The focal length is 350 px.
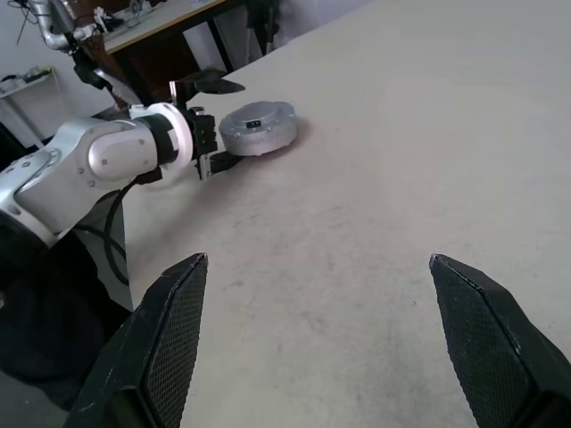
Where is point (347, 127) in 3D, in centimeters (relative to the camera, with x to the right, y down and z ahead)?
(7.2, -9.5, 39.8)

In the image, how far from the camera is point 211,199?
0.373 metres

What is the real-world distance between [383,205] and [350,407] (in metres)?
0.154

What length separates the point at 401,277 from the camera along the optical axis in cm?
22.5

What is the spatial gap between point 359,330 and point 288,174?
7.60 inches

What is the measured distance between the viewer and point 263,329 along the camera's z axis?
0.229 metres

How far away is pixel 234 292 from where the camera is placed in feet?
0.855

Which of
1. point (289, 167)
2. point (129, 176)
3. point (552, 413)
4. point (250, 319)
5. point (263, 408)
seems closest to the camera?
point (552, 413)

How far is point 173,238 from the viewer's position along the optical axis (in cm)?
34.1

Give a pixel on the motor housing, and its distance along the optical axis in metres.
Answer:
(259, 129), 0.374 metres

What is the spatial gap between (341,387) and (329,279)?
0.074m

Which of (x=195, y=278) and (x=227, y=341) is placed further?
(x=227, y=341)

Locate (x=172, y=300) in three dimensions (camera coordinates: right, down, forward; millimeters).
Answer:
(-24, 19, 78)

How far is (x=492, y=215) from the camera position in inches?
9.41

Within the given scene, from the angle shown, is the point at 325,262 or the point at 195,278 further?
the point at 325,262

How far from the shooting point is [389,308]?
21.1cm

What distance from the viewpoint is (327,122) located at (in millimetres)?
420

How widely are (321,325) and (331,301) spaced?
18 millimetres
